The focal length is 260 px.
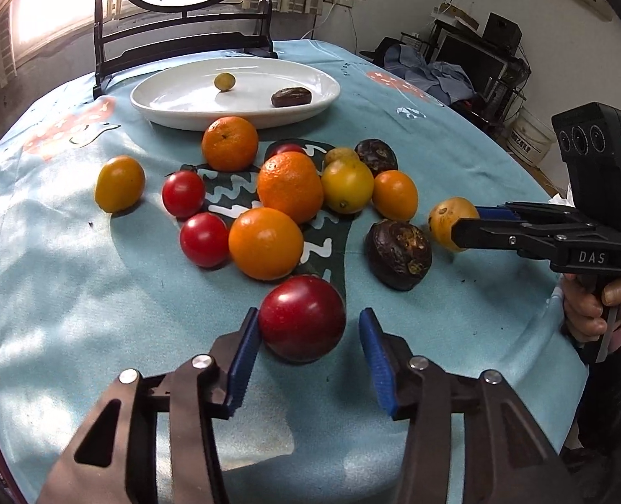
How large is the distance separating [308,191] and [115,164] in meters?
0.14

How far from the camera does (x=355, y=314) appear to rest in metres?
0.14

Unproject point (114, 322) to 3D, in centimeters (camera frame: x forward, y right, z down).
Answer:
(10.6, -10.7, 3.9)

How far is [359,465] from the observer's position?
88 mm

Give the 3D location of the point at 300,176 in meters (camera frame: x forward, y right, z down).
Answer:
(0.146, -0.006, -0.044)

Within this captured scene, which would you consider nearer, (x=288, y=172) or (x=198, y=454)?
(x=198, y=454)

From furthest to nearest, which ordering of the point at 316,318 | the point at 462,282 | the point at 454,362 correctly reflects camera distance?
1. the point at 462,282
2. the point at 454,362
3. the point at 316,318

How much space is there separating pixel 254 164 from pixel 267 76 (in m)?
0.24

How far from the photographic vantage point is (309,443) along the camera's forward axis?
0.308ft

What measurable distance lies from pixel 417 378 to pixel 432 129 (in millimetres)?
334

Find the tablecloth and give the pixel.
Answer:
(79,284)

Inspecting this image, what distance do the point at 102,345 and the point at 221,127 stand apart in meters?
0.16

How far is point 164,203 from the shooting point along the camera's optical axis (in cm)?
14.5

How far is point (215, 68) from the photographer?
30.5 cm

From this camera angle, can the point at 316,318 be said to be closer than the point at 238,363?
No

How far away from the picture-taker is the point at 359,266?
0.522 feet

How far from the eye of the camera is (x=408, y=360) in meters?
0.08

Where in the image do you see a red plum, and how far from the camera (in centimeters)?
(301,317), 9.9 centimeters

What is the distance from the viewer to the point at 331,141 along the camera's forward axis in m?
0.24
